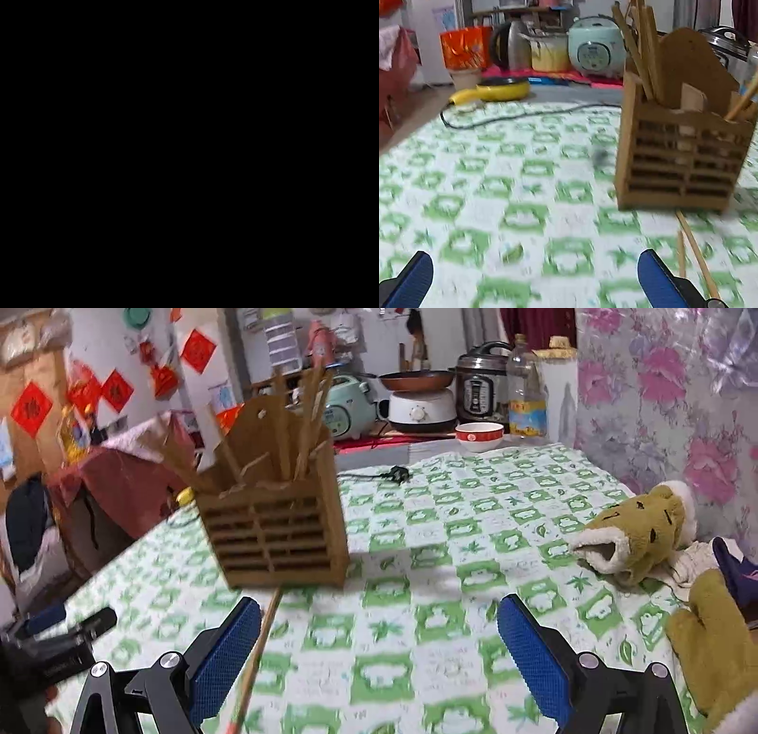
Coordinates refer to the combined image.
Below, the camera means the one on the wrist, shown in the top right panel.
depth of the slatted wooden utensil holder near column 679, row 153
[1] 9.4 in
[2] 4.9 in
[1] 9.4 in

depth of the yellow pan near column 502, row 89
[1] 25.1 in
[2] 38.5 in
[3] 59.1 in
[1] 25.1 in

depth of the surface at column 681, row 259
[1] 4.1 in
[2] 8.2 in
[3] 32.5 in
[4] 16.3 in
[2] 8.2 in

depth of the surface at column 647, row 254
[1] 7.5 in
[2] 4.1 in
[2] 4.1 in

depth of the surface at column 499, row 163
[1] 6.2 in
[2] 13.5 in
[2] 13.5 in

depth of the surface at column 686, row 176
[1] 9.8 in
[2] 4.7 in
[3] 2.2 in
[1] 9.8 in

